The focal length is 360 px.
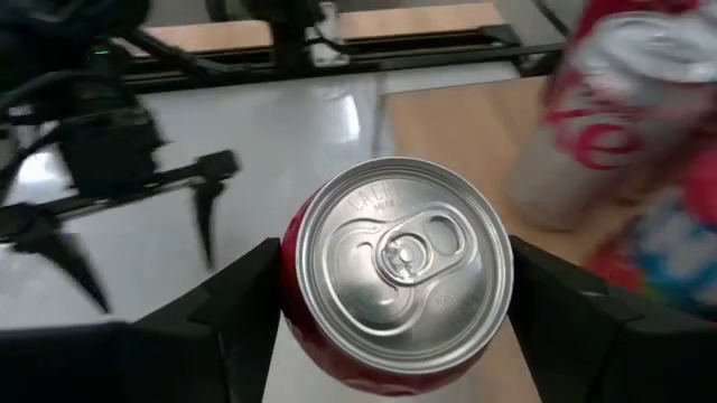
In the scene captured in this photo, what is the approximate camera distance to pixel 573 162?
0.690ft

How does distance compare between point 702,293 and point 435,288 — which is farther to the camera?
point 702,293

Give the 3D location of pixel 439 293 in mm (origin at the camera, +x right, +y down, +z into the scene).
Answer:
(20, 22, 88)

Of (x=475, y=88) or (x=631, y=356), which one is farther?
(x=475, y=88)

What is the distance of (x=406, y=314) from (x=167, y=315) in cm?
5.1

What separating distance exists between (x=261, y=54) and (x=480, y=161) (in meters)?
0.466

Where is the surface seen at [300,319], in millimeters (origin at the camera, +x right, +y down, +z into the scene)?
(-14, 29, 89)

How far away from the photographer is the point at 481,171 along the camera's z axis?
0.281 metres

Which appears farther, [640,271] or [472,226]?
[640,271]

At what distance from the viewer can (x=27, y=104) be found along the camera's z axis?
230 mm

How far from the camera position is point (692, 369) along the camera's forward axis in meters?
0.051

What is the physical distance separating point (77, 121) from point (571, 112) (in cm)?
29.9

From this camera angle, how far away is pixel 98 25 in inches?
9.45

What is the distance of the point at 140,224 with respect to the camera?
0.428m

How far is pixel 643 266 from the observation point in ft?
0.586

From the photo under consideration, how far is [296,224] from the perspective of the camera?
9.5 centimetres

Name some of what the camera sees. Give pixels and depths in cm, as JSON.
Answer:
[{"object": "red can", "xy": [394, 274], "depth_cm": 8.8}]

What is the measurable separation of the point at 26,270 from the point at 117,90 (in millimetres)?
277
